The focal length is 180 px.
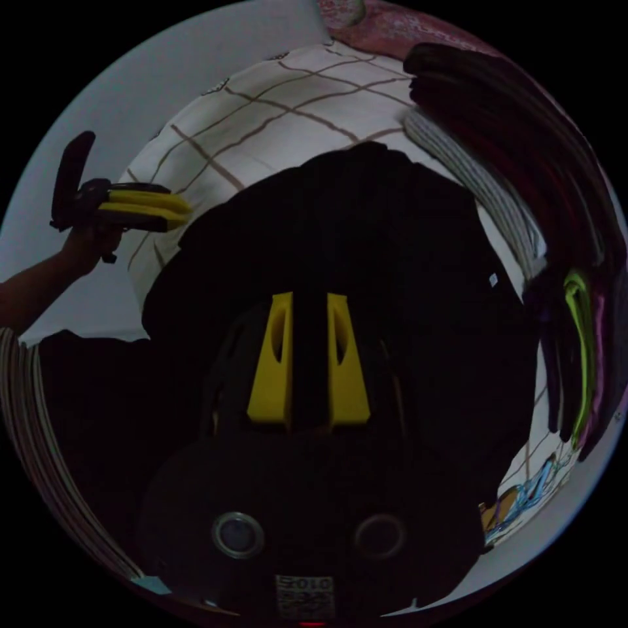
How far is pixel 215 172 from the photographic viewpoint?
0.250 m

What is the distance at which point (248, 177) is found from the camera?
23.5 cm

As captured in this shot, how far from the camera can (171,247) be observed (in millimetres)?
295

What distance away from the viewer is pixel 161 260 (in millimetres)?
300

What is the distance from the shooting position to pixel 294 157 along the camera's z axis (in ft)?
0.735

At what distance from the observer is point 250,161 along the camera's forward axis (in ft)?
0.773

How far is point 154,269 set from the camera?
0.307 m
